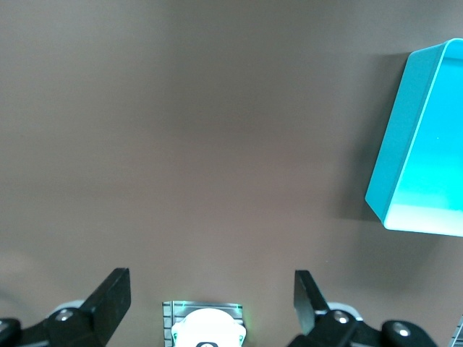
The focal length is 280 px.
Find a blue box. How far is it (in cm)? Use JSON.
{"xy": [415, 188], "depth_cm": 59.3}
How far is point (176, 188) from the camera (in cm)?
58.6
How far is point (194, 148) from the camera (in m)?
0.557
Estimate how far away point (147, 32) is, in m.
0.485
